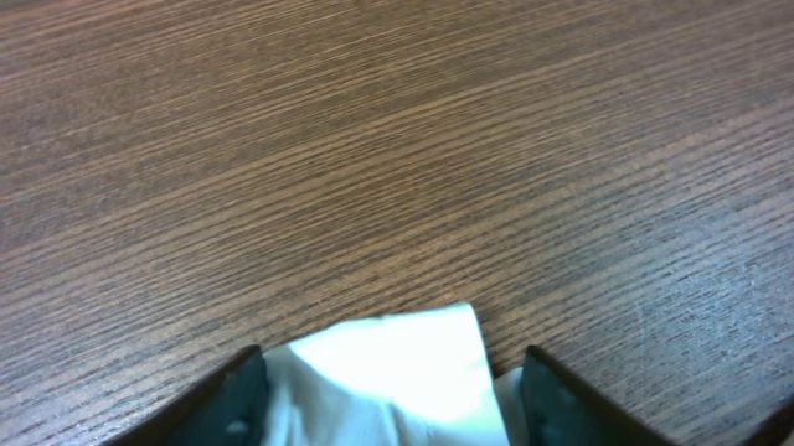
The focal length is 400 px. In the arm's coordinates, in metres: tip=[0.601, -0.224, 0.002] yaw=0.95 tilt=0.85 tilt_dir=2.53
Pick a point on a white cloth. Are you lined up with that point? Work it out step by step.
White cloth: pixel (381, 382)
Spot straight below the gripper: (393, 366)
Error right in the image ≈ -0.003 m
Error up in the image ≈ -0.003 m
Image right, in the arm's axes = (cos(yaw), sin(yaw)) = (cos(0.95), sin(0.95)) = (0.582, 0.813)
Image up, in the arm's axes = (-sin(yaw), cos(yaw)) = (-0.813, 0.582)
Move = error right * image right + error up * image up = -0.003 * (0.582, 0.813) + (-0.003) * (-0.813, 0.582) = (0.001, -0.004) m
Goal = tip + move = (0.601, -0.224) + (0.001, -0.004) = (0.602, -0.228) m
Distance to move = sqrt(0.001^2 + (-0.004)^2) = 0.004 m
Lined up (within 0.02 m)? 0.004 < 0.02, so yes
